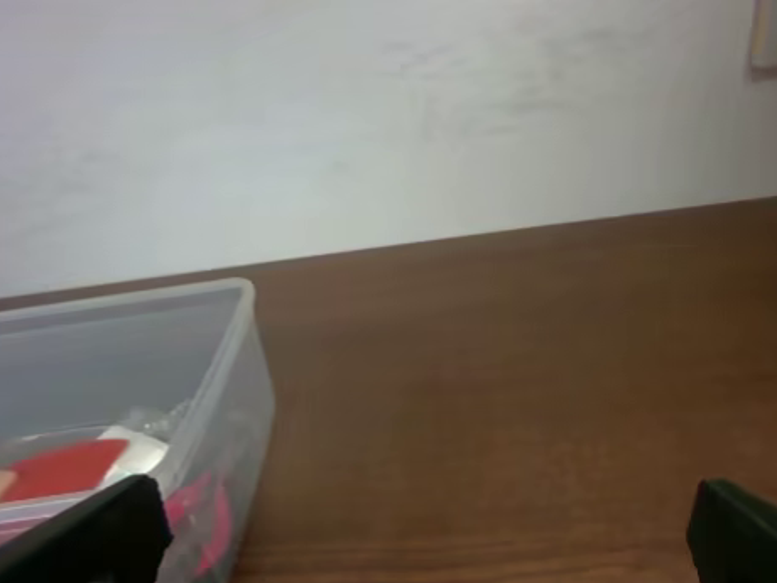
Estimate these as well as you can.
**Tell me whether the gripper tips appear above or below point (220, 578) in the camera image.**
Above.

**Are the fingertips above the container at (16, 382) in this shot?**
Nope.

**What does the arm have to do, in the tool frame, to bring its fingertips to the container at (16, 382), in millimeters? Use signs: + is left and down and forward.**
[295, 144, 258]

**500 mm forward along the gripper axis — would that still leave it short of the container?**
Nope.

